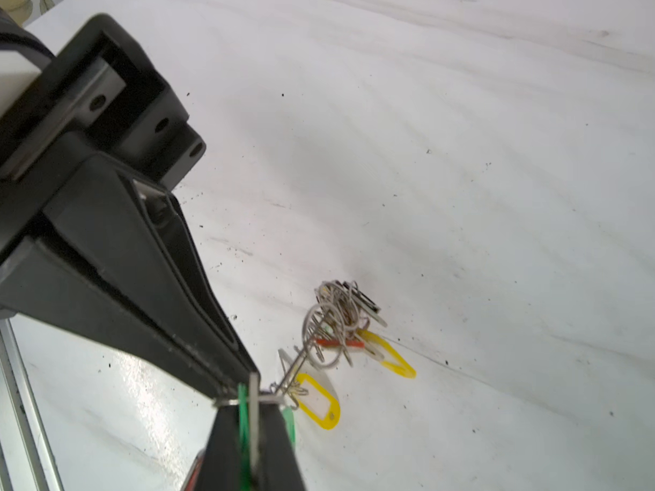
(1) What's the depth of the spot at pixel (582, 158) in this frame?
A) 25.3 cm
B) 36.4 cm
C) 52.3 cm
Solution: B
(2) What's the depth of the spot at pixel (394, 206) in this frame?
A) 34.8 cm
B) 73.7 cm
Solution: A
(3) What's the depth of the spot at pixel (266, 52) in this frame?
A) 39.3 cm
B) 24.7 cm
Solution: A
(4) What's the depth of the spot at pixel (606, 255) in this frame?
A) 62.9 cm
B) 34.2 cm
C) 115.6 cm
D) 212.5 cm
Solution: B
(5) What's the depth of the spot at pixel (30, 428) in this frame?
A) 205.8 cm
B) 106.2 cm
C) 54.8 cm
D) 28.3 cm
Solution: D
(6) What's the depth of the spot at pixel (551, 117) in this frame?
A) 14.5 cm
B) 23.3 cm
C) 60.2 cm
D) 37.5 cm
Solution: D
